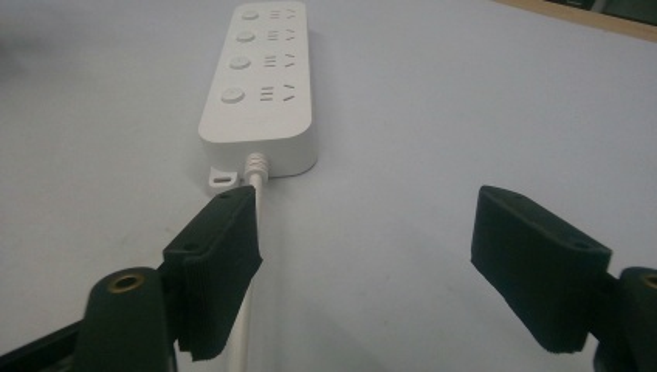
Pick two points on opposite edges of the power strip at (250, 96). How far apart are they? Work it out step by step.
True size ≈ 6.7 cm
Opposite edges: (207, 99), (311, 92)
Apparent size = √((311 − 207)² + (99 − 92)²) = 104 px
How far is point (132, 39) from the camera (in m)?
0.350
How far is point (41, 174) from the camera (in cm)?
21.8
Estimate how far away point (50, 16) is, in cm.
39.6
